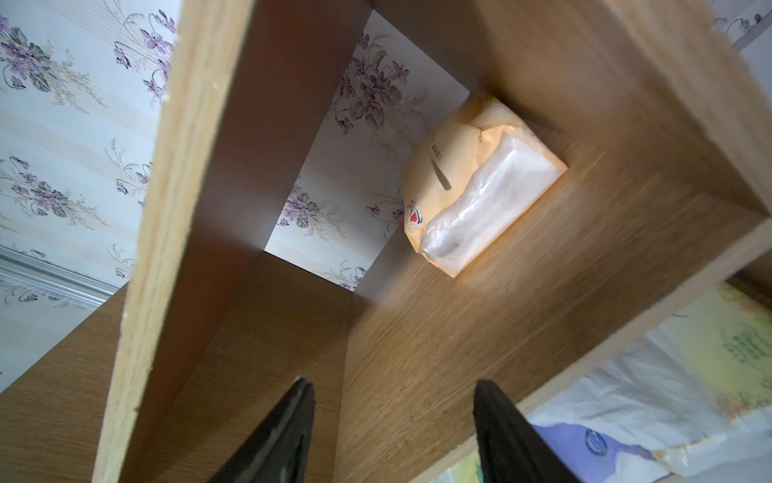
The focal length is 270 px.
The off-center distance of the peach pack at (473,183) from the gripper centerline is 5.0 cm to the right.
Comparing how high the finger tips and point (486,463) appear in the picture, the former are higher.
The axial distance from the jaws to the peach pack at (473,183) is 9.5 cm.
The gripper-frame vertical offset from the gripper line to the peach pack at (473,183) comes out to 4.4 cm up.
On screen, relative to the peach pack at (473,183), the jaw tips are lower.
